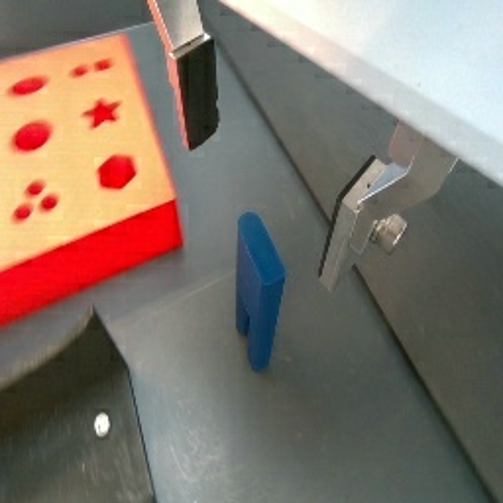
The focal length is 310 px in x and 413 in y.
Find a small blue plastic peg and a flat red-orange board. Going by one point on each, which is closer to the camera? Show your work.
Small blue plastic peg: pixel (258, 287), depth ≈ 17.2 cm
Flat red-orange board: pixel (87, 236), depth ≈ 24.0 cm
Depths: 17.2 < 24.0
Closer: small blue plastic peg
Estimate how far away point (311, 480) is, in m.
0.211
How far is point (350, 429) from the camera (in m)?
0.227
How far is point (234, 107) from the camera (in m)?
0.398
